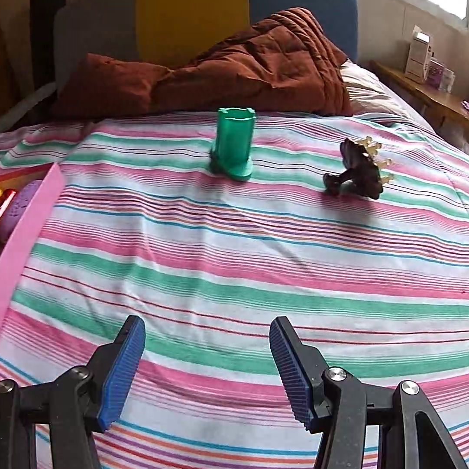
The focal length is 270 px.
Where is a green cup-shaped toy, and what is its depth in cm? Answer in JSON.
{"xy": [233, 143], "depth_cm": 24.1}
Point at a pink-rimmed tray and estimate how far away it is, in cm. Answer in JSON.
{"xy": [4, 289], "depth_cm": 15.6}
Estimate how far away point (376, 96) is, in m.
0.39
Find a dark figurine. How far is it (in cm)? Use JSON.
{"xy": [357, 168], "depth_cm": 20.9}
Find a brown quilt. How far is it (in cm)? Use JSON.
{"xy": [230, 68], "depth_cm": 31.5}
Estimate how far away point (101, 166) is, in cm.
26.6
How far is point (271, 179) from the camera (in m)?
0.25
